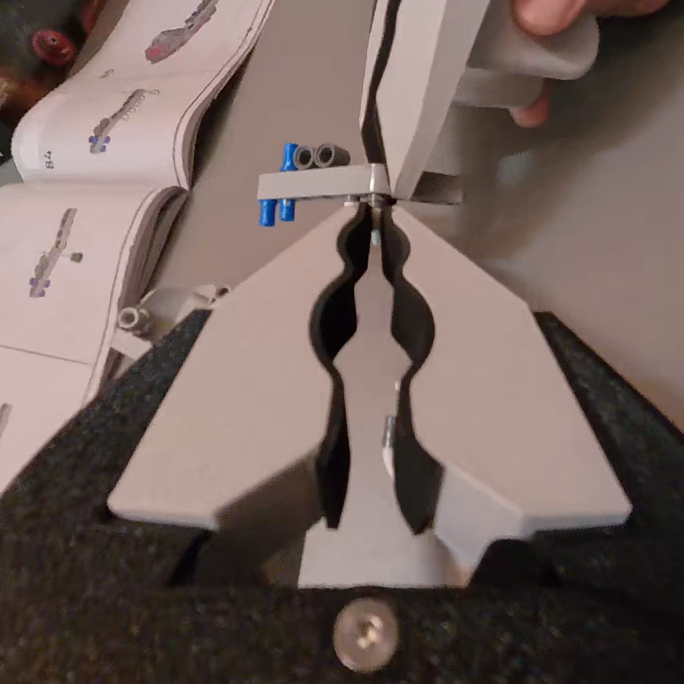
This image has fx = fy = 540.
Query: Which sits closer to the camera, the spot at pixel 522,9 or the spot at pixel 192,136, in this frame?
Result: The spot at pixel 522,9
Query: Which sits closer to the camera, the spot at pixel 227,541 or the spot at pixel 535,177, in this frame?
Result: The spot at pixel 227,541
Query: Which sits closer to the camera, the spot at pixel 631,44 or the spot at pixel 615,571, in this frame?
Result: The spot at pixel 615,571
